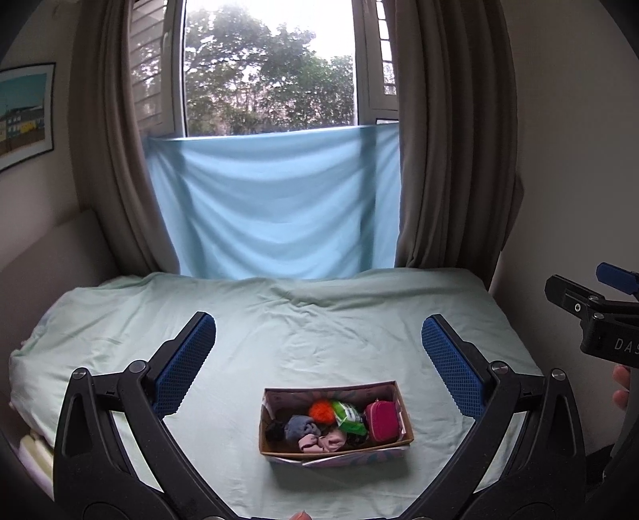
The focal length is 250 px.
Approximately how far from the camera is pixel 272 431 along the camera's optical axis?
0.414 m

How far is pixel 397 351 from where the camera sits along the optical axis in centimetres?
67.9

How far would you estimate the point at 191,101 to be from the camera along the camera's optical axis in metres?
0.913

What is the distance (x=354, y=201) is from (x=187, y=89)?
995 millimetres

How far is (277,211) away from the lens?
1.134 m

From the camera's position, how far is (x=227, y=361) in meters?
0.663

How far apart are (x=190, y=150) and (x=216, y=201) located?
288 millimetres

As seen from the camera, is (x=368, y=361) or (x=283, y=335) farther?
(x=283, y=335)

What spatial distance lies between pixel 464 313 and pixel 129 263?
5.182 ft

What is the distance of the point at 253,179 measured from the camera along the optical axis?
1.069 meters

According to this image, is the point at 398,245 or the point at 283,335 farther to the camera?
the point at 398,245

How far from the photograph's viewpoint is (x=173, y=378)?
2.85 inches

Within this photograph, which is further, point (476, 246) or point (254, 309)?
point (476, 246)

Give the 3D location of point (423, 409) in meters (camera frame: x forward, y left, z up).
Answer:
(0.490, -0.269, -0.417)

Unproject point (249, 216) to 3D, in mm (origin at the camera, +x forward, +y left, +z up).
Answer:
(1145, 337, 148)

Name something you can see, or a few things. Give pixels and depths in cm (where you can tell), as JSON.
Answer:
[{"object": "orange pompom", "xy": [321, 411], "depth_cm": 46.8}, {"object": "padded headboard", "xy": [43, 263]}, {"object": "grey-blue sock", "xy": [300, 427], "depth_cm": 42.5}, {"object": "pale green bed sheet", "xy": [303, 332], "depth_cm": 77.8}, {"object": "magenta pouch", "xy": [382, 419], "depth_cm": 43.2}, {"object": "small open cardboard box", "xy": [403, 418], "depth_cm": 41.3}]

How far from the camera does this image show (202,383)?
0.582 meters

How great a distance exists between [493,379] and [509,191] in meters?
1.101
